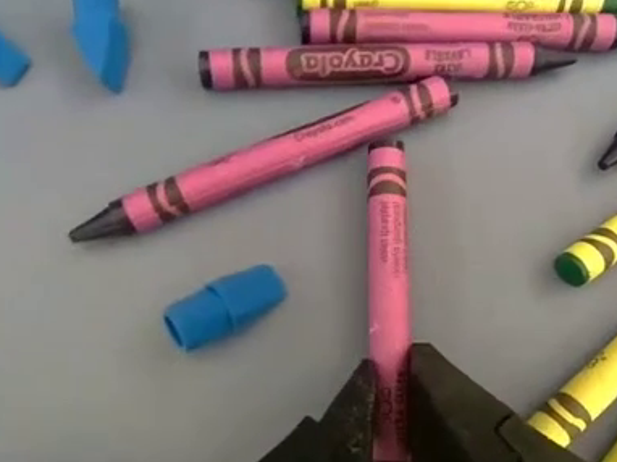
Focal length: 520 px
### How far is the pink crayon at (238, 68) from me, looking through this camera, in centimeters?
12

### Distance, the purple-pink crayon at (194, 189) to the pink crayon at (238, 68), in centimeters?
3

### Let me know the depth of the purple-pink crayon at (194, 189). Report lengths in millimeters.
109

